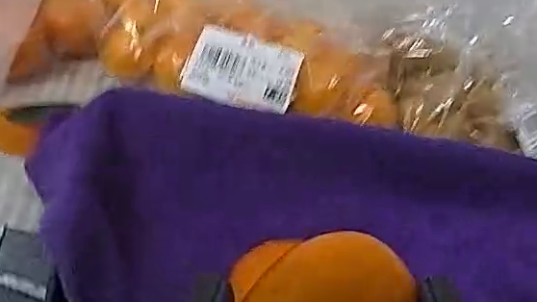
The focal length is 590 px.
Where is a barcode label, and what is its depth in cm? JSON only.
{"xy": [239, 70], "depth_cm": 30.8}
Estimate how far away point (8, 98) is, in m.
0.274
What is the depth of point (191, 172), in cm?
24.8
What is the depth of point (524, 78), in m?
0.349
